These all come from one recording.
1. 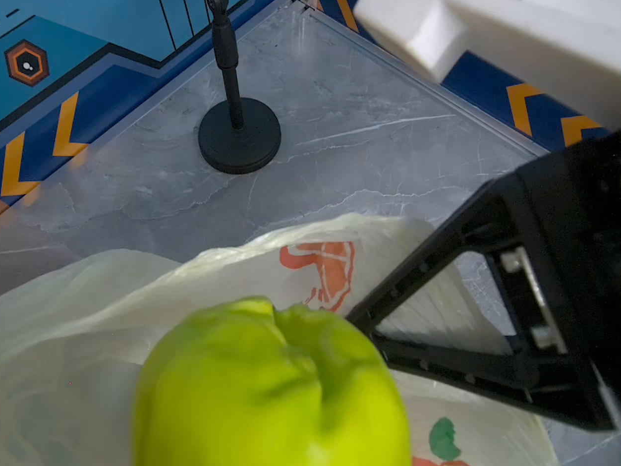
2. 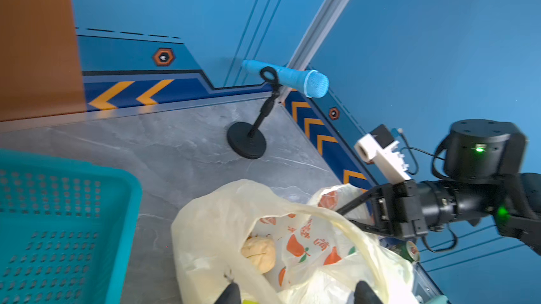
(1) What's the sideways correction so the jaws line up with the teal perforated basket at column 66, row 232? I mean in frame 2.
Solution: 343 millimeters left to line up with the teal perforated basket at column 66, row 232.
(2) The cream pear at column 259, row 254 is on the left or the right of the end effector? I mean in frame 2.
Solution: The answer is left.
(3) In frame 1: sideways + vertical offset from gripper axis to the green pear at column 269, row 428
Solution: Adjust 2 millimeters left and 37 millimeters up.
